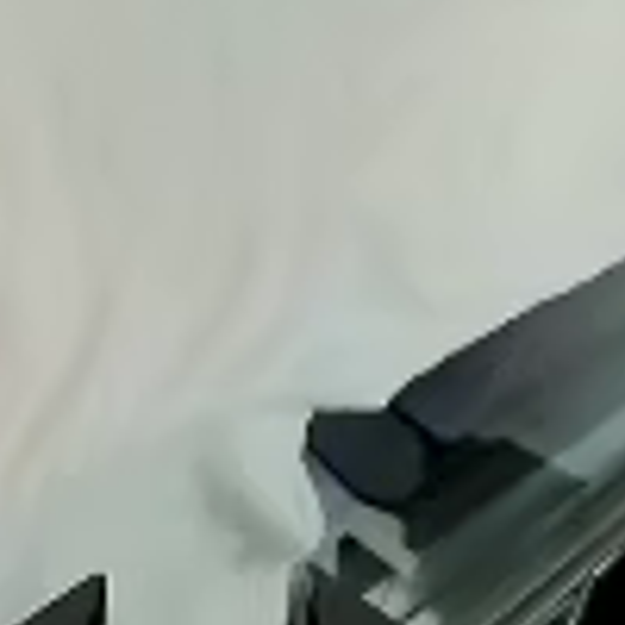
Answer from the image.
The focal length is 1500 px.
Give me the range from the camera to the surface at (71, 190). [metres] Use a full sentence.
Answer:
The camera is separated from the surface at (71, 190) by 0.312 metres.
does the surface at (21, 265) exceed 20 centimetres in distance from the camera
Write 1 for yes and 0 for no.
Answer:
1
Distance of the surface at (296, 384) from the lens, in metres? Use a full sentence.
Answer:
The surface at (296, 384) has a depth from the camera of 0.430 metres.
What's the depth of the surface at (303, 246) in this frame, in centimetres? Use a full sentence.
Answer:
The estimated depth of the surface at (303, 246) from the camera is 40.1 centimetres.
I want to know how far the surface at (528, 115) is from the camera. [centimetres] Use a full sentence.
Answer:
Measured from the camera, the surface at (528, 115) is 47.9 centimetres away.
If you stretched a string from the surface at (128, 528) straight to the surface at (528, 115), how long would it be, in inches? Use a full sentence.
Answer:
The vector from the surface at (128, 528) to the surface at (528, 115) has a length of 7.4 inches.
